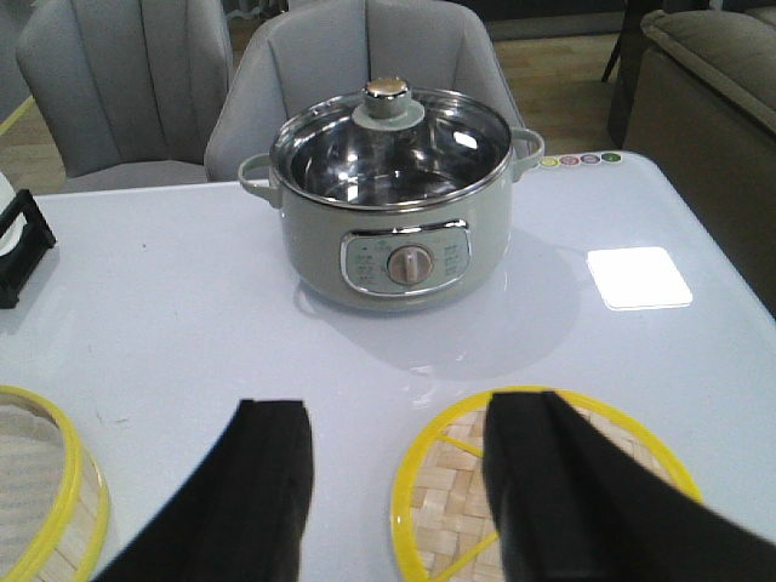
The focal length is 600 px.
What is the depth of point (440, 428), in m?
0.481
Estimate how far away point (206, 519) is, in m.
0.078
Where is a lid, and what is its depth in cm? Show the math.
Location: (418, 132)
Endpoints: (274, 144), (511, 144)
Size in the image = 511 - 274 = 237 px
Actual size ~ 23.3 cm
Distance from the camera = focal length * actual size / size in the image = 600 * 23.3 / 237 = 59.0 cm
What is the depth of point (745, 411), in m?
0.502
